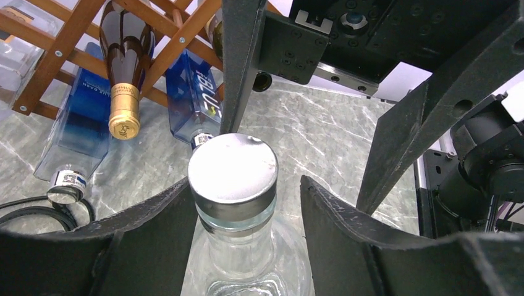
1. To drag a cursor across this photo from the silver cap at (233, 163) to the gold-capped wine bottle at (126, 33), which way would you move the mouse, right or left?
left
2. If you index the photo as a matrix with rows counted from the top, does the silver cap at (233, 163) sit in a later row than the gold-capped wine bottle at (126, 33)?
yes
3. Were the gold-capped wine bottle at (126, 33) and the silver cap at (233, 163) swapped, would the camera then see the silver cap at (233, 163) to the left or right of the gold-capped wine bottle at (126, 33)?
left
